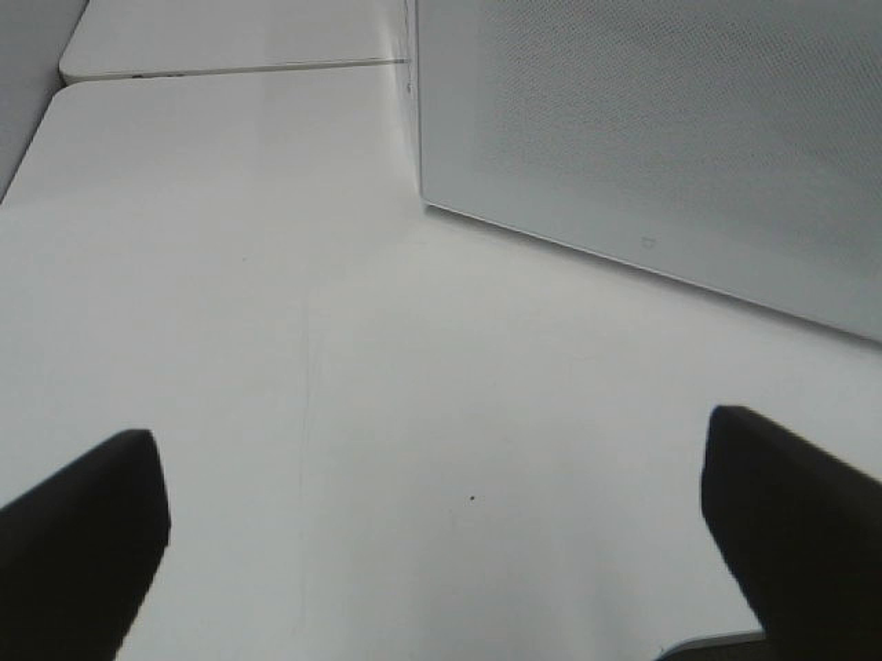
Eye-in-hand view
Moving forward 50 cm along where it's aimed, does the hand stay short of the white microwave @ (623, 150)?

no

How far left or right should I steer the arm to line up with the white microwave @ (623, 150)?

right: 11.5 cm

